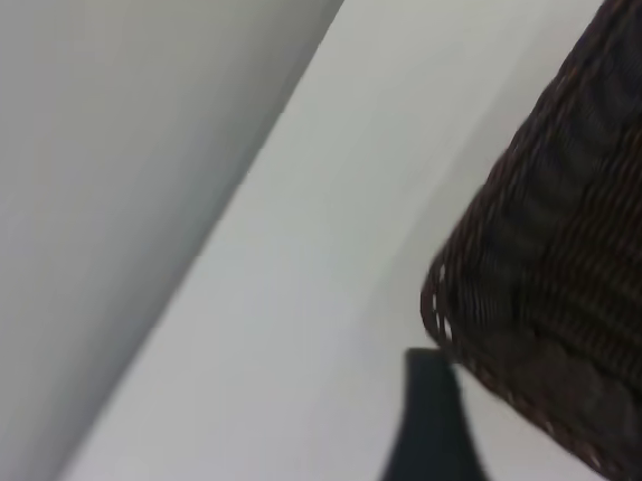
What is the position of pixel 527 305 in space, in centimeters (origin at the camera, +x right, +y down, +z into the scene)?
(13.2, 4.2, 43.8)

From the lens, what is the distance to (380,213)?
56.1 cm

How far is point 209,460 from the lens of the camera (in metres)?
0.609

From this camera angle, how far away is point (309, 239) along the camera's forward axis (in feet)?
1.951

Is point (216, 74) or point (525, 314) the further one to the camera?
point (216, 74)

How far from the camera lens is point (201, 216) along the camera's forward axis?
70.2 centimetres

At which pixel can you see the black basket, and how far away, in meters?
[565, 294], 0.425 meters

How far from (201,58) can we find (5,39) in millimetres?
170

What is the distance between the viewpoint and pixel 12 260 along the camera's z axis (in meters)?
0.576

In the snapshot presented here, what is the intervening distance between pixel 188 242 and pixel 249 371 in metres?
0.172

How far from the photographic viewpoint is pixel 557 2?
1.667ft

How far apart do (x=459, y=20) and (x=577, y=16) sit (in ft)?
0.307

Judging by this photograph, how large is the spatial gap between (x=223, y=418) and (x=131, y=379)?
0.123 meters

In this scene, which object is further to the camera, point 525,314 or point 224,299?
point 224,299

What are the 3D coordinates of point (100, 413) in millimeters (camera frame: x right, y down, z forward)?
(-231, 181, 723)

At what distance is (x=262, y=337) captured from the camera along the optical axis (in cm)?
60.3

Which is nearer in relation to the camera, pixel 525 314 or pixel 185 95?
pixel 525 314

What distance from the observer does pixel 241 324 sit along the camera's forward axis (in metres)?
0.618
